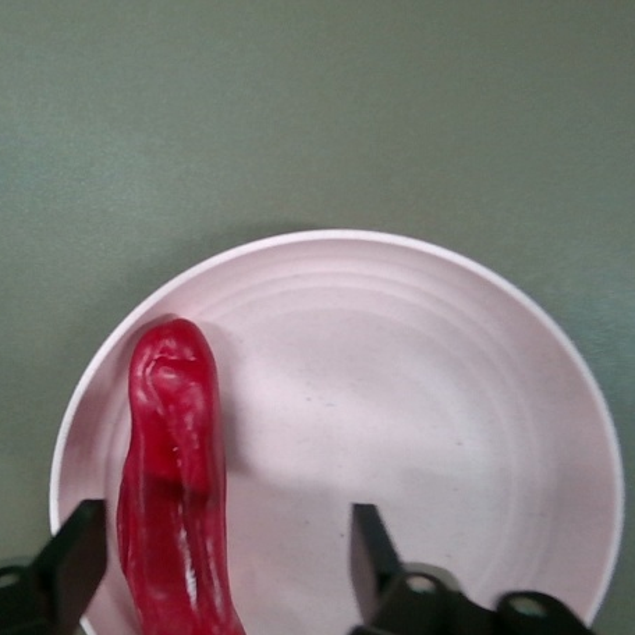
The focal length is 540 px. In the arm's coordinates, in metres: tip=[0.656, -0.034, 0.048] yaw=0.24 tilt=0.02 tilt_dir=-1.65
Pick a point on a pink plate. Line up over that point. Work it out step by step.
Pink plate: at (394, 379)
Going straight down, the gripper lands at: (232, 517)
Error right in the image ≈ 0.061 m
Error up in the image ≈ 0.043 m
Image right, in the arm's axes = (cos(yaw), sin(yaw)) = (cos(0.24), sin(0.24)) = (0.971, 0.238)
Image up, in the arm's axes = (-sin(yaw), cos(yaw)) = (-0.238, 0.971)
Move = error right × image right + error up × image up = 0.061 × (0.971, 0.238) + 0.043 × (-0.238, 0.971) = (0.049, 0.056) m
Target = tip + move = (0.656, -0.034) + (0.049, 0.056) = (0.705, 0.022) m
Length of the move = √(0.049² + 0.056²) = 0.074 m
Already lined up (within 0.02 m)? 0.074 ≥ 0.02, so no
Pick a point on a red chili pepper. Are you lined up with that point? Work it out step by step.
Red chili pepper: at (171, 495)
Going straight down, the gripper lands at: (232, 517)
Error right in the image ≈ -0.019 m
Error up in the image ≈ 0.012 m
Image right, in the arm's axes = (cos(yaw), sin(yaw)) = (cos(0.24), sin(0.24)) = (0.971, 0.238)
Image up, in the arm's axes = (-sin(yaw), cos(yaw)) = (-0.238, 0.971)
Move = error right × image right + error up × image up = -0.019 × (0.971, 0.238) + 0.012 × (-0.238, 0.971) = (-0.021, 0.007) m
Target = tip + move = (0.656, -0.034) + (-0.021, 0.007) = (0.635, -0.027) m
Length of the move = √((-0.021)² + 0.007²) = 0.022 m
Lined up (within 0.02 m)? 0.022 ≥ 0.02, so no
